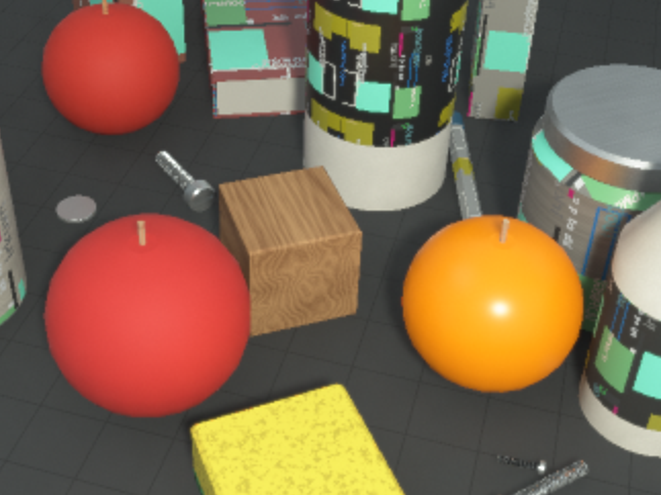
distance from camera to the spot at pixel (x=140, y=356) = 0.394 metres
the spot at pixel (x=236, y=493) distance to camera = 0.378 metres
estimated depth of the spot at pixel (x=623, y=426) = 0.433 metres
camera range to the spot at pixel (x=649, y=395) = 0.417 metres
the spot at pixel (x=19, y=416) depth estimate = 0.439 metres
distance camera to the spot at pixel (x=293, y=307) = 0.474 metres
